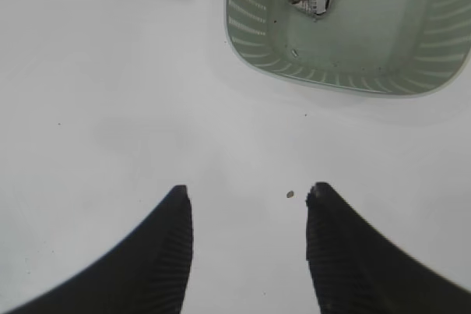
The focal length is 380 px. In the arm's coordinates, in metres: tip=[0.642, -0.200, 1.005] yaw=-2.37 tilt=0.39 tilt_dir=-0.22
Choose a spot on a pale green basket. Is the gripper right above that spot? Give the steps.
Pale green basket: pixel (454, 4)
Going straight down, the gripper lands at: (295, 118)
Gap right in the picture ≈ 0.108 m
Gap up in the picture ≈ 0.085 m
Picture right, in the arm's axes = (cos(yaw), sin(yaw)) = (cos(-2.37), sin(-2.37)) = (-0.717, -0.697)
Picture up, in the arm's axes = (-sin(yaw), cos(yaw)) = (0.697, -0.717)
Move = gap right × picture right + gap up × picture up = 0.108 × (-0.717, -0.697) + 0.085 × (0.697, -0.717) = (-0.018, -0.136) m
New position = tip + move = (0.642, -0.200) + (-0.018, -0.136) = (0.624, -0.336) m
Distance to move = √((-0.018)² + (-0.136)²) = 0.137 m
Lined up (within 0.02 m)? 0.137 ≥ 0.02, so no
